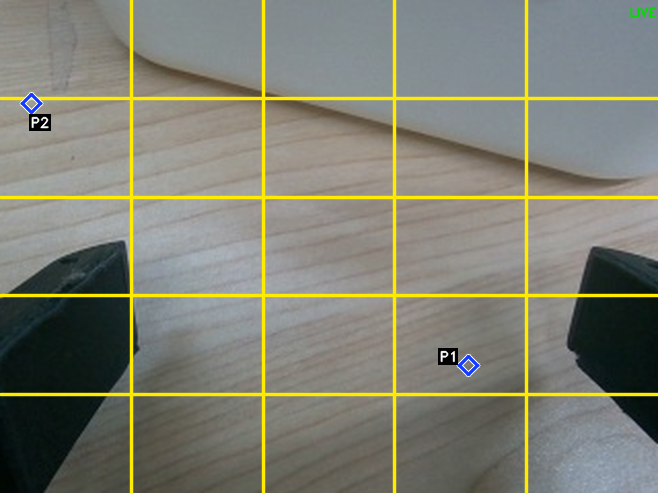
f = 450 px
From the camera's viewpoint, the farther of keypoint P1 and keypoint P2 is keypoint P2.
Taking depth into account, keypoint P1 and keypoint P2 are 5.8 in apart.
